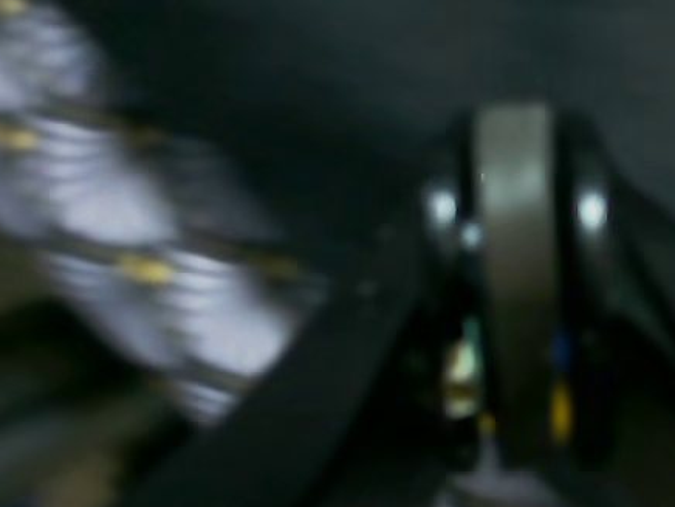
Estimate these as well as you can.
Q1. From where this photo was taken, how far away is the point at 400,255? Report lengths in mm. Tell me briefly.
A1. The camera sees the point at 400,255 at a depth of 92 millimeters.

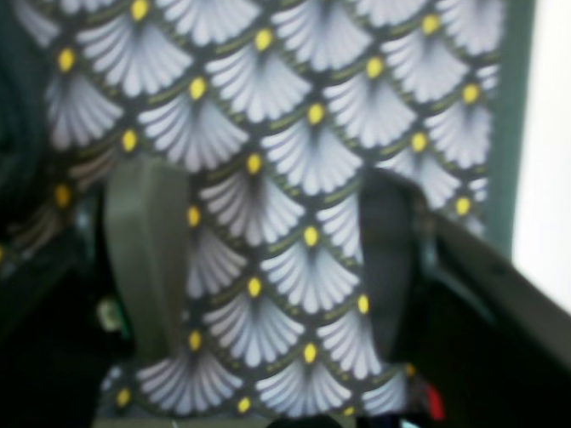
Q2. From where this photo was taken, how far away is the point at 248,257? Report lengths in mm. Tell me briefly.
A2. The camera sees the point at 248,257 at a depth of 151 millimeters.

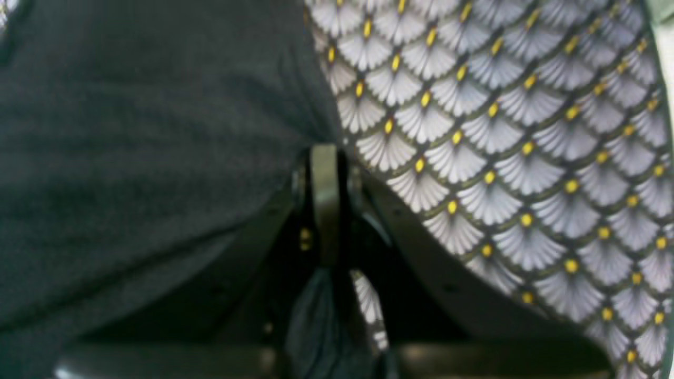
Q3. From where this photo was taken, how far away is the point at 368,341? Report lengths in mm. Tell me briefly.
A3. The camera sees the point at 368,341 at a depth of 130 millimeters.

